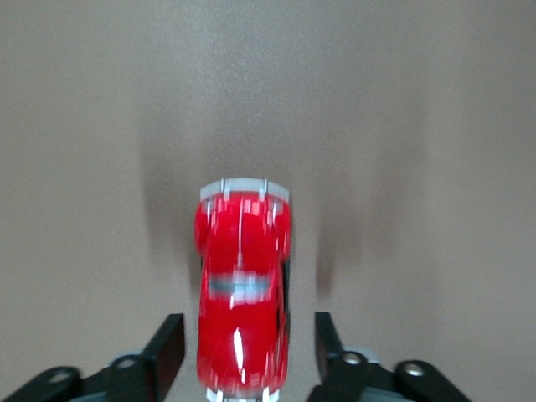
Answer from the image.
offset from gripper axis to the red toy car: left by 0.1 centimetres; up by 6.0 centimetres
